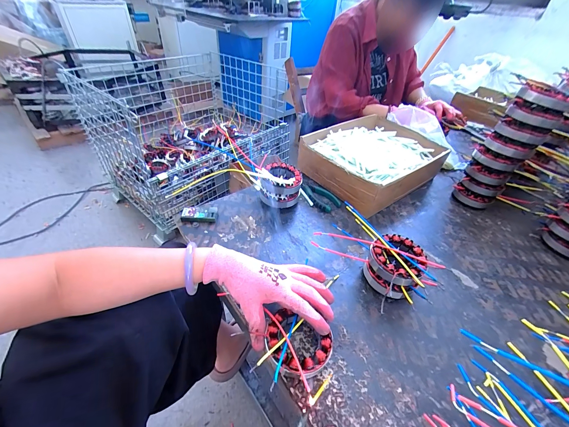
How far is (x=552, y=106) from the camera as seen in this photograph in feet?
1.559

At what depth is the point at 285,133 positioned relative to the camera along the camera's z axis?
54.53 inches

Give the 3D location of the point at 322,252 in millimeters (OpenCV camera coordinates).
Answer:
(71, 72, 479)

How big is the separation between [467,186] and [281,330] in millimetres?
563

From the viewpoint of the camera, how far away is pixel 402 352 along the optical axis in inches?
14.10

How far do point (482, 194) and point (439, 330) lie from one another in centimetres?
38.4

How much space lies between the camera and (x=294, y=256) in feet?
1.542

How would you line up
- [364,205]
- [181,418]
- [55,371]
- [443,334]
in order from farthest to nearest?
1. [181,418]
2. [364,205]
3. [443,334]
4. [55,371]

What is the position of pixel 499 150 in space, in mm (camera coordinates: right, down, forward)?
(454, -133, 546)

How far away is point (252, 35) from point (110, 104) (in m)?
1.023

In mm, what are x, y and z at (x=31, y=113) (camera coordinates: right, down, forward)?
(-1692, -672, 1730)

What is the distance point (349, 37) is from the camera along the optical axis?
0.846 metres

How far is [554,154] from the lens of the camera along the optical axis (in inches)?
22.99

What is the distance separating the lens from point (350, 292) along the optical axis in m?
0.425

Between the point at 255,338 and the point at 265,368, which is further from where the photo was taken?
the point at 265,368

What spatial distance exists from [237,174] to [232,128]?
0.502 metres

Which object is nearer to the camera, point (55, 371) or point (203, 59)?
point (55, 371)

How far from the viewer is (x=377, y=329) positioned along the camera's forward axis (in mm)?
380

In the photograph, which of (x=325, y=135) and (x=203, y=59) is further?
(x=203, y=59)

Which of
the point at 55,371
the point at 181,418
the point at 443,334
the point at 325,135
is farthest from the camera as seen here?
the point at 181,418

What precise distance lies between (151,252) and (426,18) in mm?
1087

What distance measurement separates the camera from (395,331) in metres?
0.379

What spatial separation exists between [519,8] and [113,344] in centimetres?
221.6
